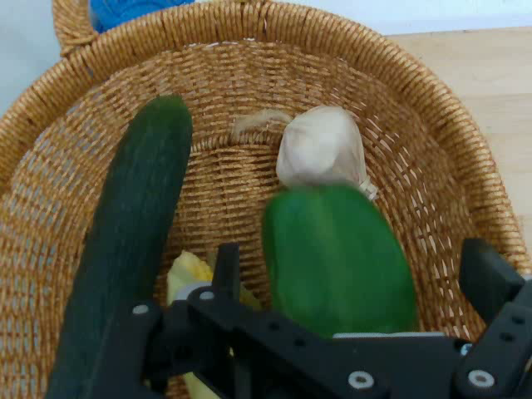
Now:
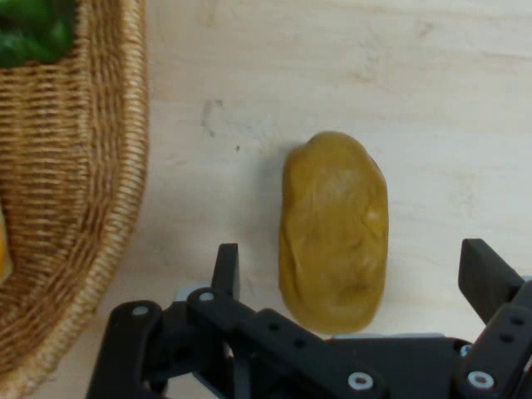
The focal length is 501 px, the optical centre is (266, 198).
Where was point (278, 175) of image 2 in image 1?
out of view
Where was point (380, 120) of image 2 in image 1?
out of view
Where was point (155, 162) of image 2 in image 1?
out of view
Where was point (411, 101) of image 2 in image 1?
out of view
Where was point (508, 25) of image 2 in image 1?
out of view
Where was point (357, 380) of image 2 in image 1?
on the gripper
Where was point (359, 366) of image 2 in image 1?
on the gripper
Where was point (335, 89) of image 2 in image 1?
out of view
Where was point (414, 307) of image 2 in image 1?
out of view
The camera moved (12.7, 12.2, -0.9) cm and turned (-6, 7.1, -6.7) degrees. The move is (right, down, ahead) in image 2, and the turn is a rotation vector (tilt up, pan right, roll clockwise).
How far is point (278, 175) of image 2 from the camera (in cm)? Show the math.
In image 1: out of view, so can't triangulate
Depth by eye ≈ 27.6 cm
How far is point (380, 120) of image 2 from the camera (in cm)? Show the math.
In image 1: out of view, so can't triangulate
Depth by eye ≈ 28.1 cm
